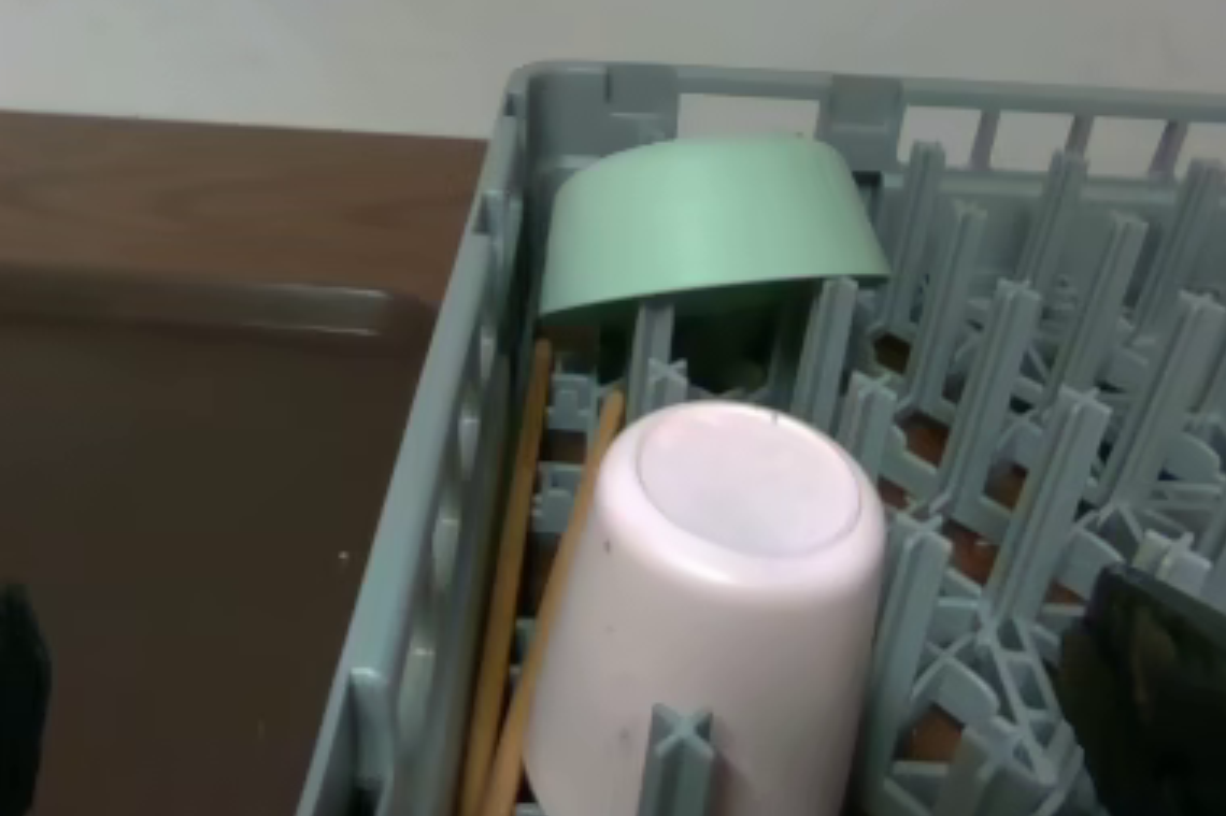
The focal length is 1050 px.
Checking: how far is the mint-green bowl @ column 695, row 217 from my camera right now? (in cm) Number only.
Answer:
30.9
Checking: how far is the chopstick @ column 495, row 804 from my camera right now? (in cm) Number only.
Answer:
23.8
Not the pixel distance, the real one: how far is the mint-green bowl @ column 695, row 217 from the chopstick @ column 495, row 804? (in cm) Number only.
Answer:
16.5
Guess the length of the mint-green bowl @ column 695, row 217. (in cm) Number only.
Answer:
9.8
